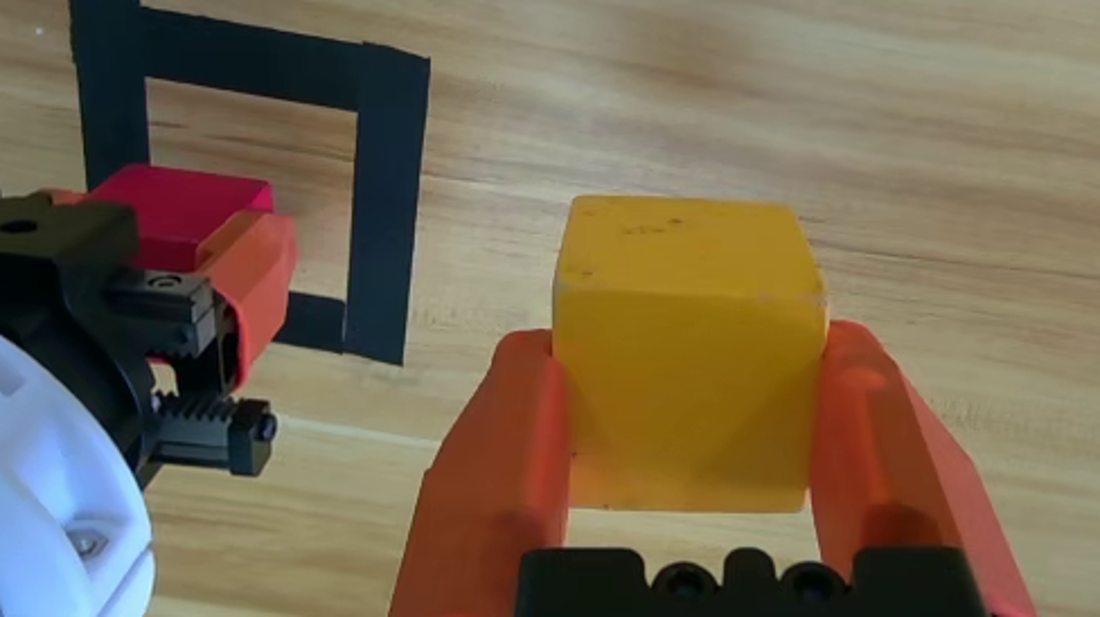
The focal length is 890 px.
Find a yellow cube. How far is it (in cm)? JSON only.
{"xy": [686, 298], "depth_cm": 12.8}
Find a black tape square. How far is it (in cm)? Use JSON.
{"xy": [131, 41], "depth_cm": 25.2}
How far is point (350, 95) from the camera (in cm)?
25.8
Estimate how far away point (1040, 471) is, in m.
0.313
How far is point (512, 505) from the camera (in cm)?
10.2
